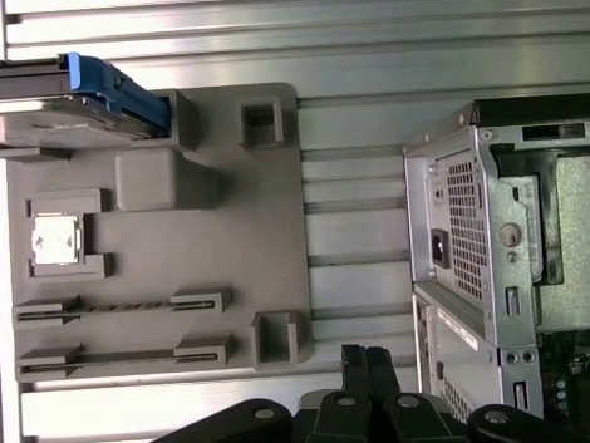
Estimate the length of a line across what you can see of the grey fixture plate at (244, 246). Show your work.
Physical size ≈ 21.6 cm
Edges: (10, 239), (303, 224)
Size in pixels = √((303 - 10)² + (239 - 224)²) = 293 px
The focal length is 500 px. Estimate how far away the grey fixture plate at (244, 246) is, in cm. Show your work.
Depth = focal length · physical size / size in pixels = 500 · 21.6 / 293 = 36.9 cm
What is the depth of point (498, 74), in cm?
37.8
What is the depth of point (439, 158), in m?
0.33
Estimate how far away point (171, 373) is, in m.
0.37
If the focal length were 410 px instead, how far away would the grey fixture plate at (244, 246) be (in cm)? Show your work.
Depth = focal length · physical size / size in pixels = 410 · 21.6 / 293 = 30.2 cm
